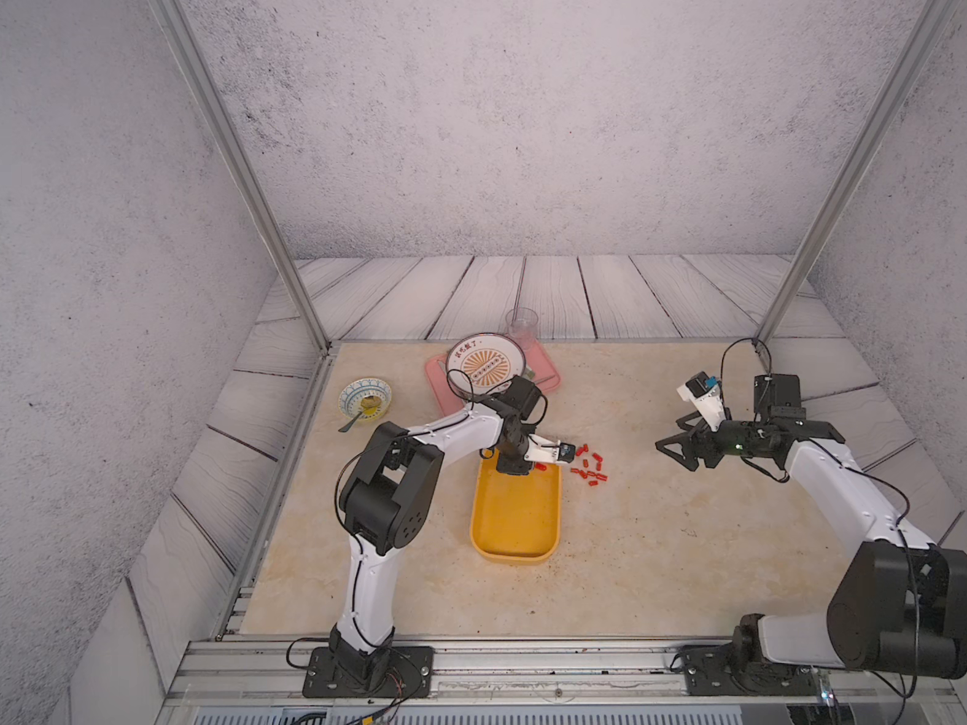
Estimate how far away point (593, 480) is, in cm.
97.3
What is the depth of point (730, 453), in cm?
74.2
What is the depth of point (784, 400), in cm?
67.9
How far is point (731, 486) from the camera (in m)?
0.964
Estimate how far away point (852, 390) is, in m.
0.947
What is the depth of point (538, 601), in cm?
82.1
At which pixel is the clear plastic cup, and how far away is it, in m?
(522, 323), 1.223 m
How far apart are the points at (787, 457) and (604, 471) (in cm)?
42.9
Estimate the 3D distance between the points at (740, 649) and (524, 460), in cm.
44.3
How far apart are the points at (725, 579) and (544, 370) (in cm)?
59.1
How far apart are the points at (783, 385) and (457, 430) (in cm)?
48.1
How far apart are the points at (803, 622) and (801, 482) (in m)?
0.165
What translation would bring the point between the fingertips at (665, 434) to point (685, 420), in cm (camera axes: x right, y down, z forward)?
3.9, -2.6, 0.9
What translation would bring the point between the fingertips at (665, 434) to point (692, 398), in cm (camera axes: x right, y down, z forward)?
1.7, -7.1, -8.4
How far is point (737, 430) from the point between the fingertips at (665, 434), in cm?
13.7
